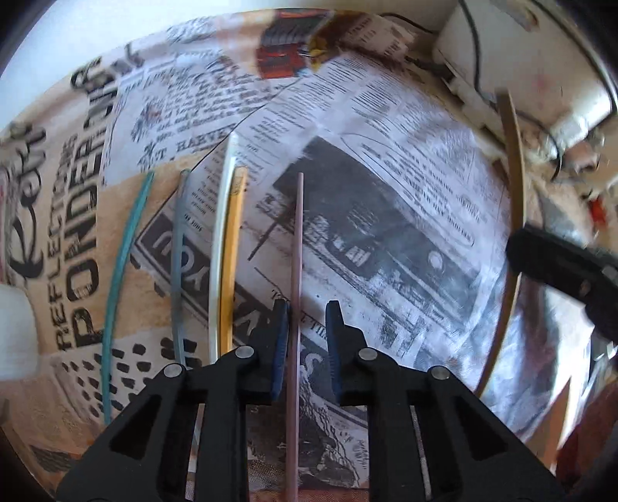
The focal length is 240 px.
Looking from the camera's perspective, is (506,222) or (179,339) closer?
(179,339)

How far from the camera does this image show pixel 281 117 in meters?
0.16

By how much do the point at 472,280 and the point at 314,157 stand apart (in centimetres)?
15.0

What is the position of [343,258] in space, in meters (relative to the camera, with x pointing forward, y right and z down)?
(0.139, 0.020, 0.006)

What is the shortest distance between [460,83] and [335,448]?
36.8 centimetres

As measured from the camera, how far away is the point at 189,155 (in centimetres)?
14.4

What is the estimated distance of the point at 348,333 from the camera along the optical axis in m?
0.09

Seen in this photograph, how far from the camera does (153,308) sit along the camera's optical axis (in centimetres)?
11.5

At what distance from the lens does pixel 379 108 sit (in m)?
0.19

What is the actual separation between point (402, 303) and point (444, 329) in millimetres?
41

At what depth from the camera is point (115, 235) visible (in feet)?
0.40

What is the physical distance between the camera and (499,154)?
0.662ft

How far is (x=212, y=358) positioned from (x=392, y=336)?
10.5cm

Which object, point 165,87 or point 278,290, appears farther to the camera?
point 165,87

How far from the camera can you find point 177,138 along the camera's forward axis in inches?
5.78

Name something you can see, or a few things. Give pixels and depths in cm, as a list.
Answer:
- thin mauve-pink chopstick (298, 251): 13.3 cm
- grey-blue chopstick (179, 263): 12.3 cm
- teal-green chopstick (121, 265): 11.6 cm
- newspaper-print cloth (386, 232): 14.9 cm
- yellow-orange chopstick (231, 255): 12.9 cm

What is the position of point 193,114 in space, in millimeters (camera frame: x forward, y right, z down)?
(153, -94, -109)
